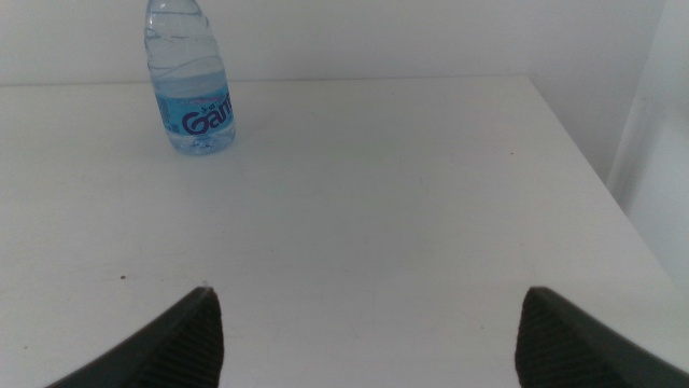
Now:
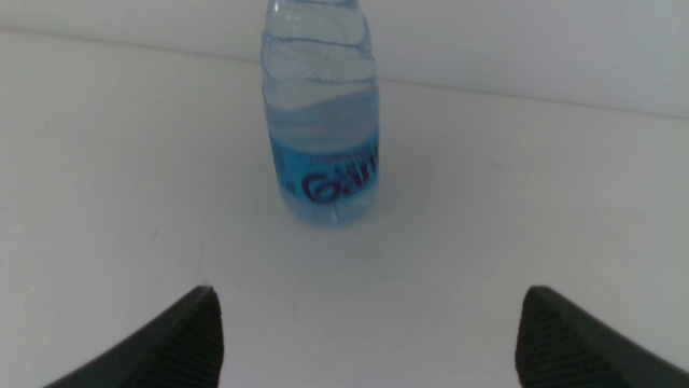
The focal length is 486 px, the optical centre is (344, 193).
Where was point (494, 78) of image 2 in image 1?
[305, 67]
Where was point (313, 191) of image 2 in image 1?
[190, 125]
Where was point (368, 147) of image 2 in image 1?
[222, 95]
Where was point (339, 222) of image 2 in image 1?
[211, 148]
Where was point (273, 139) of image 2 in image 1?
[159, 97]
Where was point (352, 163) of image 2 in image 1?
[212, 104]
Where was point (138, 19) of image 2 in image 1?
[32, 56]
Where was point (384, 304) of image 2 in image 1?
[244, 179]
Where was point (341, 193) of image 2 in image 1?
[209, 126]
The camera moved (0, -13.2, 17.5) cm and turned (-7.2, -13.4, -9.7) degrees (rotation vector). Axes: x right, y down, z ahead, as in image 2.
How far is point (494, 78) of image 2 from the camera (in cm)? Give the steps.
Same point in image 1: (305, 67)
Lens distortion: small
Corrected for the turn = (305, 67) rotated by (7.2, 13.4, 9.7) degrees = (448, 2)
Disparity in y = 2 − 78 = -76 px
Pixels from centre = 2 − 193 = -191 px
Depth = (focal length × move down − pixels from centre × move ahead) ÷ disparity = (486 × (-13.2) − (-191) × 17.5) ÷ (-76) = (-6415.2 − (-3342.5)) ÷ (-76) = -3072.7 ÷ (-76) = 40.4 cm
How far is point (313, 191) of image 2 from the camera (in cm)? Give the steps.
Same point in image 1: (190, 125)
Lens distortion: small
Corrected for the turn = (190, 125) rotated by (7.2, 13.4, 9.7) degrees = (324, 50)
Disparity in y = 50 − 191 = -141 px
Pixels from centre = 50 − 193 = -143 px
Depth = (focal length × move down − pixels from centre × move ahead) ÷ disparity = (486 × (-13.2) − (-143) × 17.5) ÷ (-141) = (-6415.2 − (-2502.5)) ÷ (-141) = -3912.7 ÷ (-141) = 27.7 cm
